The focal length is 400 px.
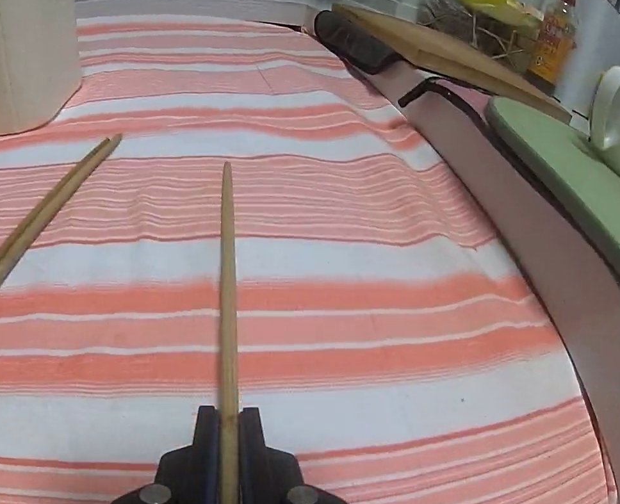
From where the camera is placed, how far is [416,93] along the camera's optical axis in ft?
1.00

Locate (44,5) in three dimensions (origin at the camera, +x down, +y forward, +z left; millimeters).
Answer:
(-205, 210, 185)

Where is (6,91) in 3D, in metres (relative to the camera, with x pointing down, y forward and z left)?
(-0.136, 0.216, 0.217)

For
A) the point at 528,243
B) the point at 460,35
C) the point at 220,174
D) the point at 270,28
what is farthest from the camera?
the point at 460,35

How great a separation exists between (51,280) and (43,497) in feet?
0.33

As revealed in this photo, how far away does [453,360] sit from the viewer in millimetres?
166

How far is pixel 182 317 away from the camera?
153 millimetres

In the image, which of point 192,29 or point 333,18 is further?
point 192,29

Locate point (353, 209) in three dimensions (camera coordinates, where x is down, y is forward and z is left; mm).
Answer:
(-26, 234, -26)

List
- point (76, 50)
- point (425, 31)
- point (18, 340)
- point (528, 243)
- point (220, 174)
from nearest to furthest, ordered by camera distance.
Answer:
point (18, 340)
point (528, 243)
point (220, 174)
point (76, 50)
point (425, 31)

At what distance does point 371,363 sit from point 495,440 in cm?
6.5

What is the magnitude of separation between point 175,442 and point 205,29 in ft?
2.01

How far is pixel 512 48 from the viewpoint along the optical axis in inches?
23.99

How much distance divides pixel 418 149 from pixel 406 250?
0.423 ft

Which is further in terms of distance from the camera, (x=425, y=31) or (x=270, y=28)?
(x=270, y=28)

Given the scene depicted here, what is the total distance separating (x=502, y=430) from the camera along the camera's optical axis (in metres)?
0.14

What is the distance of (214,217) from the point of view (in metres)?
0.20

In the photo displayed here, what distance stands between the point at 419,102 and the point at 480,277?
0.588 ft

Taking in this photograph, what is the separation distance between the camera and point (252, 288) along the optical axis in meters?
0.17

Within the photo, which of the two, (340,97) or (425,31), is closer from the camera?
(340,97)

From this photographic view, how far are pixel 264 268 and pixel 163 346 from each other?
2.42 inches

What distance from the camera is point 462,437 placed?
0.454 feet

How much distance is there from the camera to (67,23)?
26.0 cm
